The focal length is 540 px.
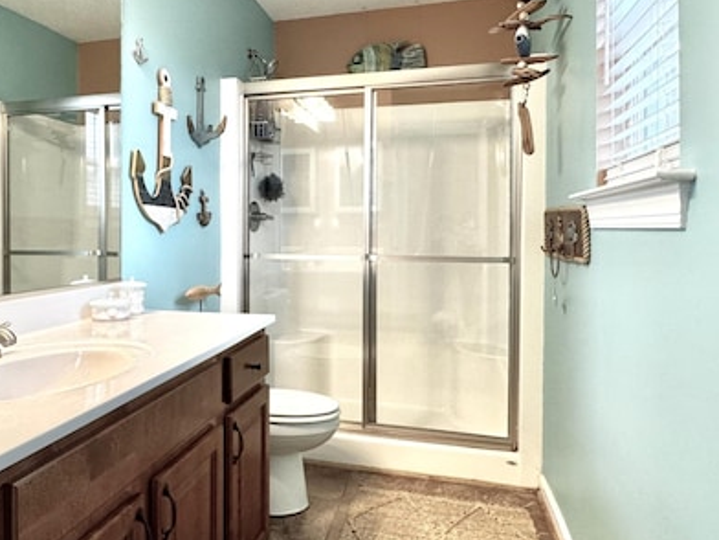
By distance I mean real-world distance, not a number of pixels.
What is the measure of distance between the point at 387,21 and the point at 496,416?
95.2 inches

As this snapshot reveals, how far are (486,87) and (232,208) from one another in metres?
1.50

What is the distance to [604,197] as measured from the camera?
1.48 m

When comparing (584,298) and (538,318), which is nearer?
(584,298)

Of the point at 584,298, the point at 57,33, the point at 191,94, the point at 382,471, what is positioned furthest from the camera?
the point at 382,471

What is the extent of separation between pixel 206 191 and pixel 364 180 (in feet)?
2.94

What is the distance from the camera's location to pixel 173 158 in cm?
217

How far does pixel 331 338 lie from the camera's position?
327cm

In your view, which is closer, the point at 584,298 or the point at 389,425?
the point at 584,298

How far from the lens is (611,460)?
157cm

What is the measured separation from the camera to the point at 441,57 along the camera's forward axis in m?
3.34

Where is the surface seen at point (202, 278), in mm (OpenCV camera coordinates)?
(-773, 36, 2569)

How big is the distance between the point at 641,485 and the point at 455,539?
3.63ft

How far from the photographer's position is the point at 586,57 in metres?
1.74

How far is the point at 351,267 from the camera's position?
10.4 feet

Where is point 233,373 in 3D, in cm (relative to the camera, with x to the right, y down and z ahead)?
(-37, 29, 156)

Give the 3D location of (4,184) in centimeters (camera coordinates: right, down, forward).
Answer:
(-93, -22, 128)

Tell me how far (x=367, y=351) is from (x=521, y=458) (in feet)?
2.87

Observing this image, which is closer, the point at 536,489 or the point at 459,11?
the point at 536,489

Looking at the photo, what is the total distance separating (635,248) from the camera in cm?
133

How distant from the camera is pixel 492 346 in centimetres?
310

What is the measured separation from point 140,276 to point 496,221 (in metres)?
1.87

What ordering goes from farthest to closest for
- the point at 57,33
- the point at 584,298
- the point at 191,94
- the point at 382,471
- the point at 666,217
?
the point at 382,471
the point at 191,94
the point at 584,298
the point at 57,33
the point at 666,217
